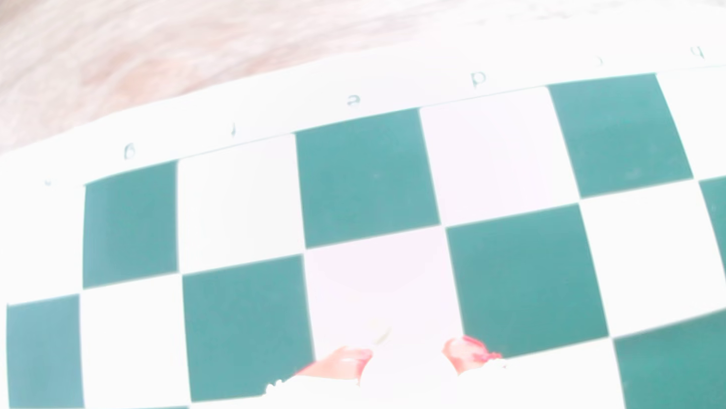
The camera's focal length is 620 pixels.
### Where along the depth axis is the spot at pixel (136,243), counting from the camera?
~6.9 inches

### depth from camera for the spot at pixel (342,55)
~7.4 inches

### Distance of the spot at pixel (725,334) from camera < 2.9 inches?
no

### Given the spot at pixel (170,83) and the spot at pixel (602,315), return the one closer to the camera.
the spot at pixel (602,315)

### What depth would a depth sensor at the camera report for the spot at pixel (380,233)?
~6.4 inches

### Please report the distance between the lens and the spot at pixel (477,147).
~6.6 inches

